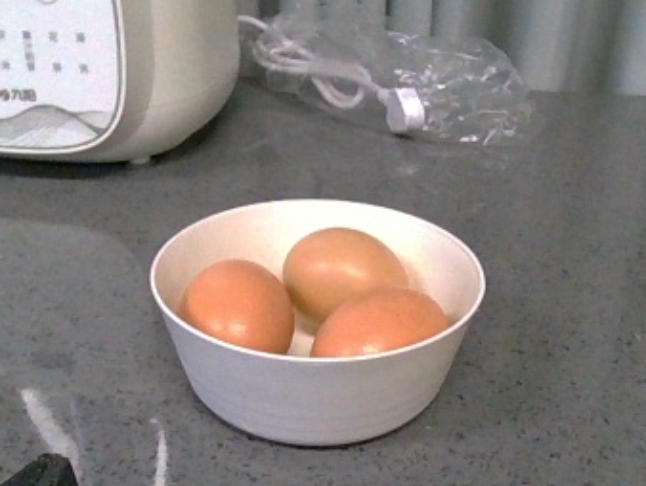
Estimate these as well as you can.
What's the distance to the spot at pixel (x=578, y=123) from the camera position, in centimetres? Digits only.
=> 60.8
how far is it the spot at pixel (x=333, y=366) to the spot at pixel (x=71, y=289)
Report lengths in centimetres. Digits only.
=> 17.5
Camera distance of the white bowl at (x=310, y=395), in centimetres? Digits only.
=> 23.2
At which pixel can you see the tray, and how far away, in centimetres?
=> No tray in this image
